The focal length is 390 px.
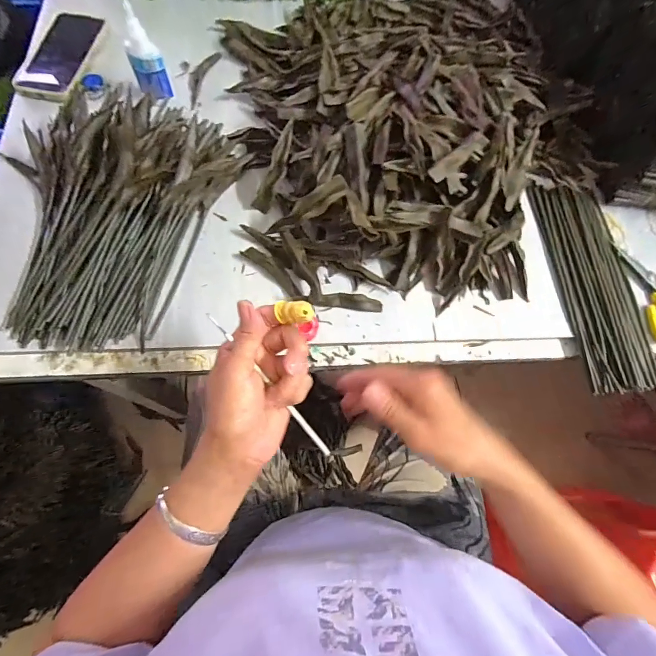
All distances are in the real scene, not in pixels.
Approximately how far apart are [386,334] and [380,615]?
10.82 inches

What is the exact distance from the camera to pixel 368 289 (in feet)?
1.548

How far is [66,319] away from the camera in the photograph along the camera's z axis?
41.0cm

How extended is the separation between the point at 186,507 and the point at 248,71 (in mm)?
602

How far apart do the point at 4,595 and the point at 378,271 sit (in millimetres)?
922

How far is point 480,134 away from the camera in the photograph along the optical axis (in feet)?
1.451

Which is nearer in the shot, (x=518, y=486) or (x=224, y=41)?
(x=518, y=486)

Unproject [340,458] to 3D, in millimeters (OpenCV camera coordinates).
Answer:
(35, 358, 1065)

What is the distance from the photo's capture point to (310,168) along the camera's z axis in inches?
17.96

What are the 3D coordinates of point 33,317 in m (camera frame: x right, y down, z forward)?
(-0.313, -0.012, 0.411)

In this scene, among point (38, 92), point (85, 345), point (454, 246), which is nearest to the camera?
point (85, 345)

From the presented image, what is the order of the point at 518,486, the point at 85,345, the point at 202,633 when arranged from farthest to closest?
the point at 85,345
the point at 518,486
the point at 202,633

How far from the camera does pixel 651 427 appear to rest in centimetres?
106.9

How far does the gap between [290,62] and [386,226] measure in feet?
1.185

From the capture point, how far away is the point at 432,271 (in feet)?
1.533

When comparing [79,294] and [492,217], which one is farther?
[492,217]

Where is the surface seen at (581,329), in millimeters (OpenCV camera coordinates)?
(311, 2, 474)

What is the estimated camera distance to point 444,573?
28.4 cm

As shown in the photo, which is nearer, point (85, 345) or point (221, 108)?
point (85, 345)

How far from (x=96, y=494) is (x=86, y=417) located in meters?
0.189

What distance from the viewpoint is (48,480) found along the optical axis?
30.98 inches

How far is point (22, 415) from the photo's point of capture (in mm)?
805

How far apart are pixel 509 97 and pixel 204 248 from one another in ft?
1.398
